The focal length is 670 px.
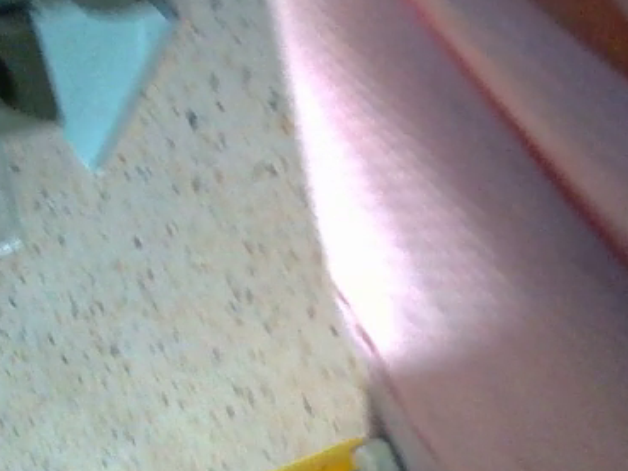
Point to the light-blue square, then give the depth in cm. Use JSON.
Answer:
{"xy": [101, 68], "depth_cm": 18.8}

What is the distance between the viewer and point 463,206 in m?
0.077

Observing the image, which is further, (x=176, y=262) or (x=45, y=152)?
(x=45, y=152)

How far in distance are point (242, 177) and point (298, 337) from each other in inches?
1.58

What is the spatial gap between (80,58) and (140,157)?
3.5 cm

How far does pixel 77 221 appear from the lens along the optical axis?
0.204 meters

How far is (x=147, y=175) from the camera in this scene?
183 mm

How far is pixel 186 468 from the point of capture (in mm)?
187

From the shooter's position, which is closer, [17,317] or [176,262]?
[176,262]

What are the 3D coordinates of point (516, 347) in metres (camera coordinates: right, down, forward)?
(0.023, 0.013, 0.074)

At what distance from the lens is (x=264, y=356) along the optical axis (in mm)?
164

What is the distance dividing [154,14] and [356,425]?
113mm

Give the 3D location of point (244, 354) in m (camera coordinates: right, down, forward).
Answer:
(-0.017, 0.030, 0.169)

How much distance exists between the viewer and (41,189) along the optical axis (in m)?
0.213

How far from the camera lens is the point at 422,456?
8.0 cm

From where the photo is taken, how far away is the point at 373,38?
0.084m

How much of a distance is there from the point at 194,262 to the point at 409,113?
106 mm

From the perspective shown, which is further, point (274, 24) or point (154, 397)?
point (154, 397)
